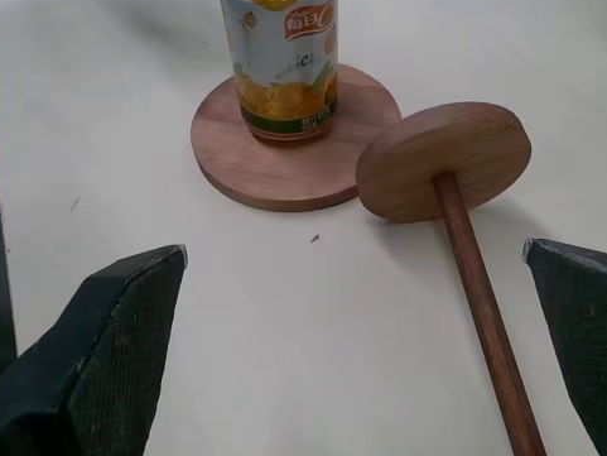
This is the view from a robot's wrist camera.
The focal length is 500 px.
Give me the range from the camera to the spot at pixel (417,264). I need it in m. It's 0.273 m away.
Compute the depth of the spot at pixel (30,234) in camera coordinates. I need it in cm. I'd say 30.1 cm.
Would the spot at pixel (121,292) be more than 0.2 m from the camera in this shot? no
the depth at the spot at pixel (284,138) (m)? Looks like 0.309 m.
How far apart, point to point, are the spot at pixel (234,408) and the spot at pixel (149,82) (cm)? Looks like 26.1 cm.
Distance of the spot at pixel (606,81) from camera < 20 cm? no
